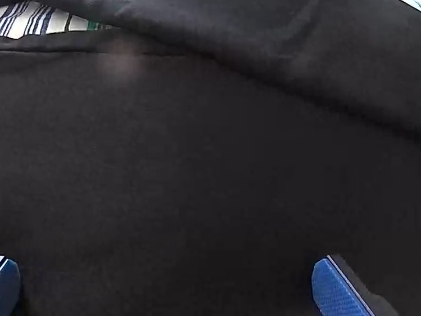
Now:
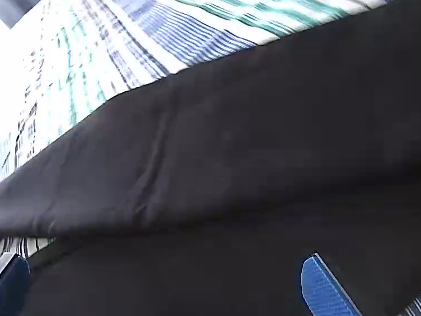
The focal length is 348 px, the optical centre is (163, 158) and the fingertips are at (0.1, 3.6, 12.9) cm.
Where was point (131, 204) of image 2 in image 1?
[271, 47]
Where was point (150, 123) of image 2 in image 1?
out of view
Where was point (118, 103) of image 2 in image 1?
out of view
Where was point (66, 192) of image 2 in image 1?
out of view
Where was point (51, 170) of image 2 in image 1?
out of view
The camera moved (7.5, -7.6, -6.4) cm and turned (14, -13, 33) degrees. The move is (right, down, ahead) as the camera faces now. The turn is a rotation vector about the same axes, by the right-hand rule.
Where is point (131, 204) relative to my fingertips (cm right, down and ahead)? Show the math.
Match in image 1: (271, 47)
Lens distortion: large, but it mostly cancels out here
With the camera's turn undone = (271, 47) rotated by (-14, 13, -33) degrees = (292, 64)
Shift in x = 292 - 131 = 161 px
Pixels from centre = 292 - 163 = 129 px
Depth = (focal length · move right - pixels from centre · move ahead) / shift = (348 · 7.5 - 129 · (-6.4)) / 161 = (2610 - (-825.6)) / 161 = 3435.6 / 161 = 21.3 cm
Right of the camera = (x - centre x) · depth / focal length = (131 - 163) · 21.3 / 348 = -2.0 cm
Down from the camera = (y - centre y) · depth / focal length = (204 - 158) · 21.3 / 348 = 2.8 cm
From the fingertips = (right, down, depth) - fingertips = (-2.0, 2.8, 21.3) - (0.1, 3.6, 12.9) = (-2.1, -0.8, 8.4) cm
Would the fingertips close on that exact spot? no
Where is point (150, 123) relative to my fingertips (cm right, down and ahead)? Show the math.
Match in image 1: out of view, so can't triangulate
Estimated depth ≈ 25.5 cm
Right of the camera = (x - centre x) · depth / focal length = (150 - 163) · 25.5 / 348 = -1.0 cm
Down from the camera = (y - centre y) · depth / focal length = (123 - 158) · 25.5 / 348 = -2.6 cm
From the fingertips = (right, down, depth) - fingertips = (-1.0, -2.6, 25.5) - (0.1, 3.6, 12.9) = (-1.1, -6.2, 12.6) cm
Would the fingertips close on that exact spot? no
